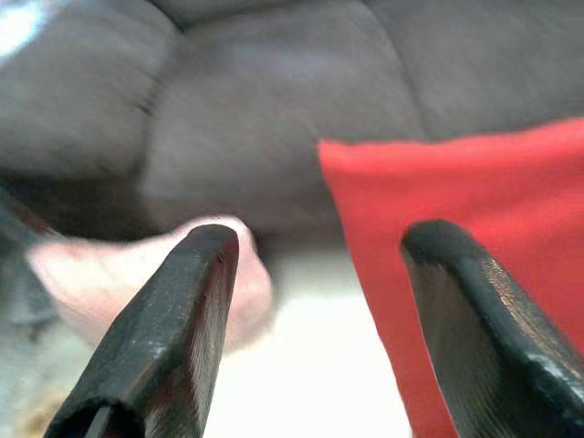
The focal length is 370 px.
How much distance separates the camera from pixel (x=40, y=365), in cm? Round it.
91 cm.

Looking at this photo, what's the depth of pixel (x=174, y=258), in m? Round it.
Looks like 0.07 m.

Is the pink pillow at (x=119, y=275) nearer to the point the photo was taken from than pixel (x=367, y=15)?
yes

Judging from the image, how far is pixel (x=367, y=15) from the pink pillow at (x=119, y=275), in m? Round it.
My estimate is 0.77 m.

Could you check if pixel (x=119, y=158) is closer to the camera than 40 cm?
no

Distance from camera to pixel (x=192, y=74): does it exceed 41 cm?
yes

